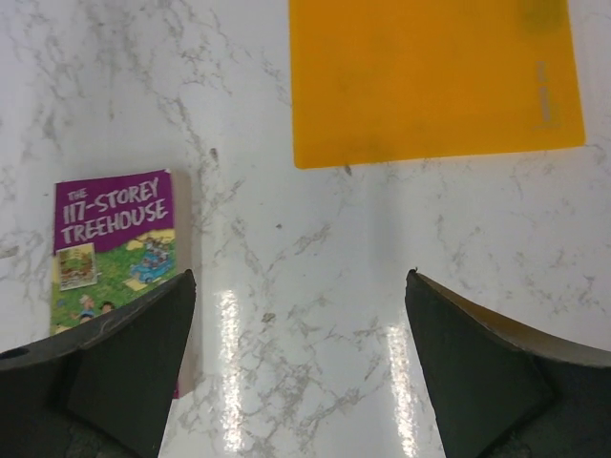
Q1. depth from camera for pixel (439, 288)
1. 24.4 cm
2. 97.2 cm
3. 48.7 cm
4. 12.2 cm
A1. 4.

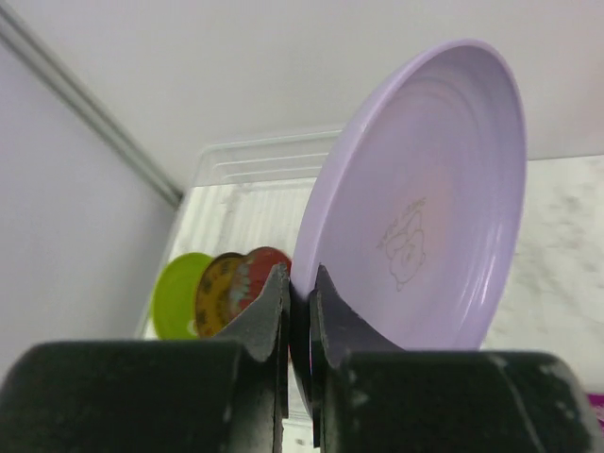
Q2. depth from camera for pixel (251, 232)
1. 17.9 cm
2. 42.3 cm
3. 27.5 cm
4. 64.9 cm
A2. 4.

